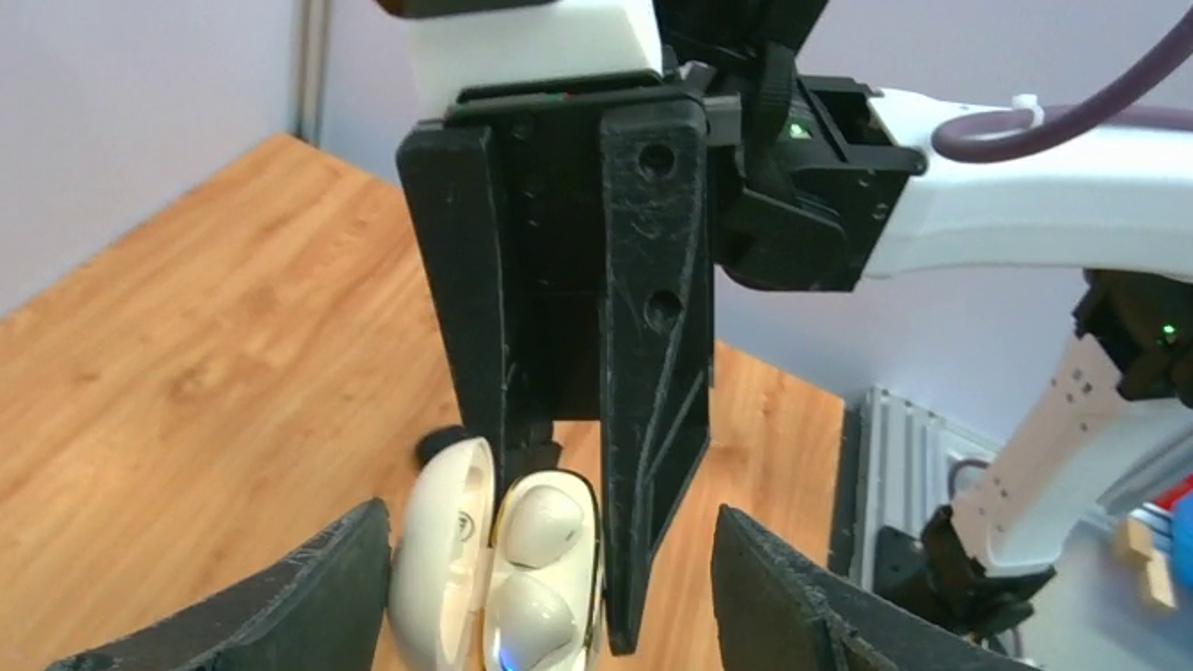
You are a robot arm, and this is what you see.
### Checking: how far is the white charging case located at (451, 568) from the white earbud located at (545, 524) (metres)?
~0.021 meters.

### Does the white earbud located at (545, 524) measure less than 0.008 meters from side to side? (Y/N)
N.

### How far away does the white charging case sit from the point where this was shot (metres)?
~0.145 meters.

